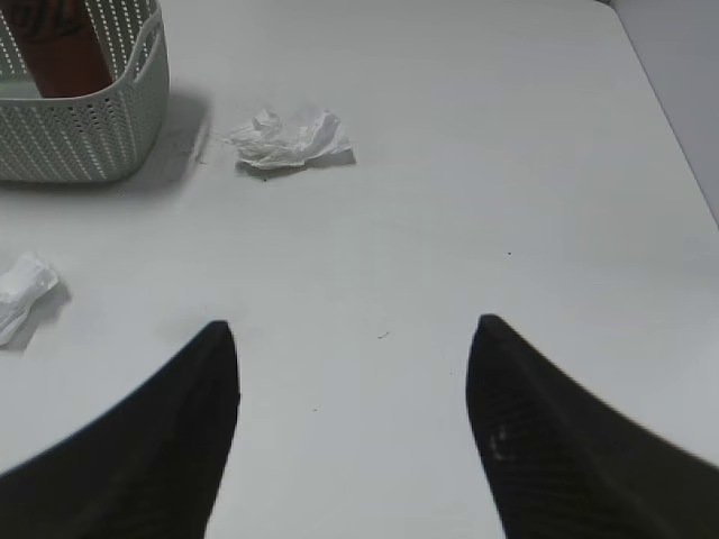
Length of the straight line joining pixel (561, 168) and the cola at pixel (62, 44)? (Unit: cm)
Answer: 38.6 cm
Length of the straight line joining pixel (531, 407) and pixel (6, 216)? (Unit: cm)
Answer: 44.3 cm
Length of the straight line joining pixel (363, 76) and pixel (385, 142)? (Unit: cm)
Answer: 9.6 cm
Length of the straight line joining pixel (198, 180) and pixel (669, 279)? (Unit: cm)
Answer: 36.0 cm
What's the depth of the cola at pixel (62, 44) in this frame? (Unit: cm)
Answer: 37.8 cm
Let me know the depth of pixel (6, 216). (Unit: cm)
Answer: 41.5 cm
